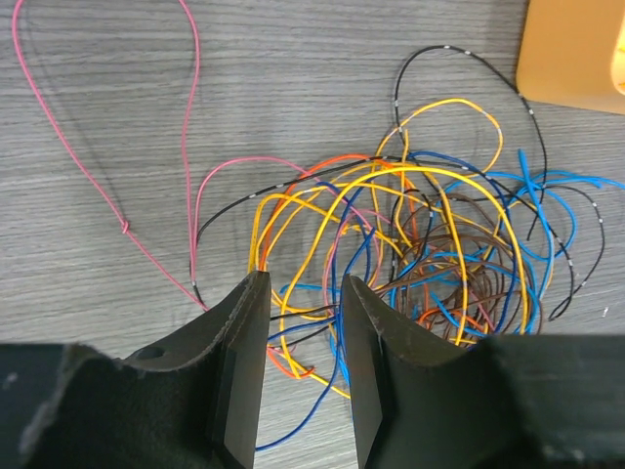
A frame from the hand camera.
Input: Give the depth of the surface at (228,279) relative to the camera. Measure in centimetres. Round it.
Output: The camera is 20 centimetres from the surface at (228,279).
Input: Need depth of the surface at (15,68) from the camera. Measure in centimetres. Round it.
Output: 15 centimetres, roughly.
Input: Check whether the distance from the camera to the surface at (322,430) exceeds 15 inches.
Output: no
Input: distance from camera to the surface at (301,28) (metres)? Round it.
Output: I'd say 0.18 metres.
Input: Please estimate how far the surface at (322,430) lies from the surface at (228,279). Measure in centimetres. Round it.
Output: It's about 12 centimetres.
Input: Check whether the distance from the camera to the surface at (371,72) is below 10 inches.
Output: yes
